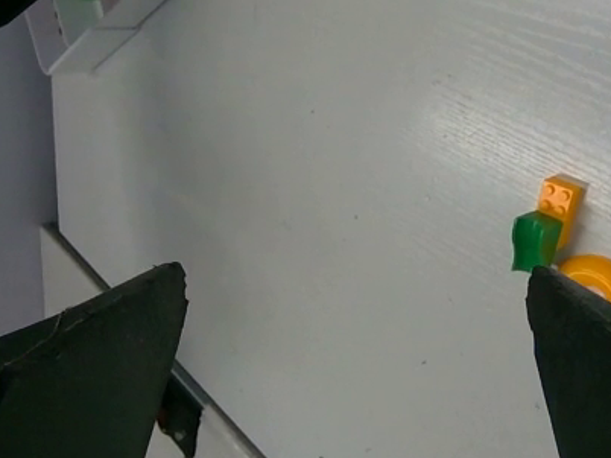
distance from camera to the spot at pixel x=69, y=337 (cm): 10.2
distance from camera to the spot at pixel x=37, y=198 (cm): 84.1
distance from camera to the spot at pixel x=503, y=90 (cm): 28.8
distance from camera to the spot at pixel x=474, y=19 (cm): 29.0
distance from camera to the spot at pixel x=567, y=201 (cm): 26.7
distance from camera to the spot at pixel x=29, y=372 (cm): 9.0
